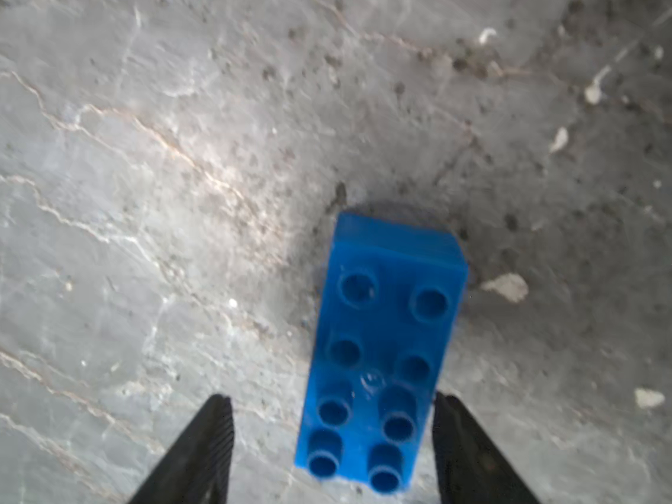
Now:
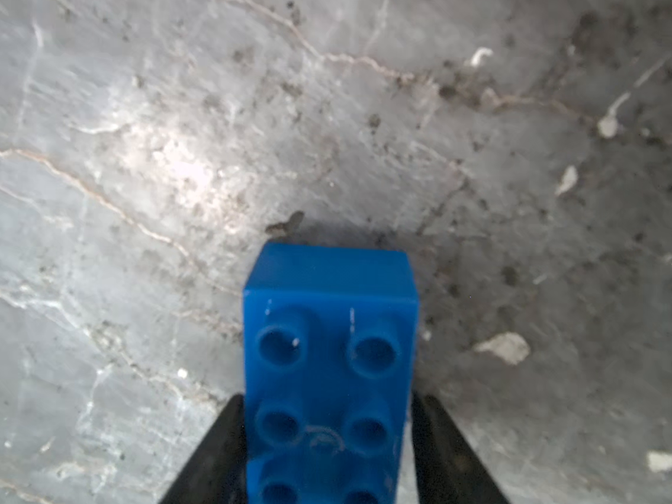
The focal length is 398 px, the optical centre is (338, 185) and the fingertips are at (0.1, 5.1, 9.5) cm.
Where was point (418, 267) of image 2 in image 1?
[433, 214]
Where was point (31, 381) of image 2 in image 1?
[108, 307]
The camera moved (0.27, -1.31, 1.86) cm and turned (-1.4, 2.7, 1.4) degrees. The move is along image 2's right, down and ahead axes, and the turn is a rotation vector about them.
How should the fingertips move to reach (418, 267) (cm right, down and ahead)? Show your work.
Same point in image 1: (433, 214)
Lens distortion: small
With the camera's turn undone = (433, 214) rotated by (1.4, -2.7, -1.4) degrees = (414, 202)
Shift in y = 202 - 267 = -65 px
Pixels from centre = 202 - 185 = 17 px
Depth = (focal length * move down - pixels from centre * move ahead) / shift = (398 * (-1.31) - 17 * 1.86) / (-65) = (-521.38 - 31.62) / (-65) = -553 / (-65) = 8.5 cm
Right of the camera: about 1.7 cm
Down from the camera: about 1.6 cm
Offset = (right, down, depth) - fingertips = (1.7, 1.6, 8.5) - (0.1, 5.1, 9.5) = (1.6, -3.5, -1.0) cm
Between the fingers? no
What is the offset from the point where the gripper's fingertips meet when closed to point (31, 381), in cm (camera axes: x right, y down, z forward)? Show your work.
Same point in image 1: (108, 307)
Lens distortion: small
With the camera's turn undone = (108, 307) rotated by (1.4, -2.7, -1.4) degrees = (87, 306)
Shift in y = 306 - 381 = -75 px
Pixels from centre = 306 - 185 = 121 px
Depth = (focal length * move down - pixels from centre * move ahead) / shift = (398 * (-1.31) - 121 * 1.86) / (-75) = (-521.38 - 225.06) / (-75) = -746.44 / (-75) = 10.0 cm
Right of the camera: about -7.7 cm
Down from the camera: about 4.6 cm
Offset = (right, down, depth) - fingertips = (-7.7, 4.6, 10.0) - (0.1, 5.1, 9.5) = (-7.8, -0.5, 0.5) cm
Between the fingers? no
